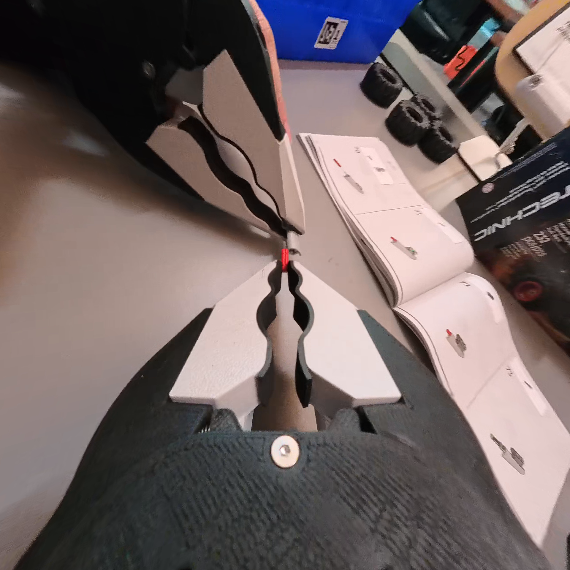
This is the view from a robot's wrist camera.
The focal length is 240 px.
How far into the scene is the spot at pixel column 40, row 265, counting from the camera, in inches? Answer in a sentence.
Along the camera's viewing axis, the spot at pixel column 40, row 265 is 4.9 inches out.
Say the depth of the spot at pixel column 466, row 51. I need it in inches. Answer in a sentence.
Measured from the camera, the spot at pixel column 466, row 51 is 52.7 inches away.
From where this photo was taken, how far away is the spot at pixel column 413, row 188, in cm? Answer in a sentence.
Relative to the camera, the spot at pixel column 413, row 188 sits at a depth of 28.8 centimetres.
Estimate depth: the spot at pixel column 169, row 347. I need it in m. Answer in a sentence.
Seen from the camera, the spot at pixel column 169, row 347 lies at a depth of 0.078 metres.
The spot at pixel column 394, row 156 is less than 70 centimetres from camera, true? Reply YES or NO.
YES.
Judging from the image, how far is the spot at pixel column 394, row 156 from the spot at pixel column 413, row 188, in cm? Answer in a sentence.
Taking depth into account, the spot at pixel column 394, row 156 and the spot at pixel column 413, row 188 are 5.5 centimetres apart.
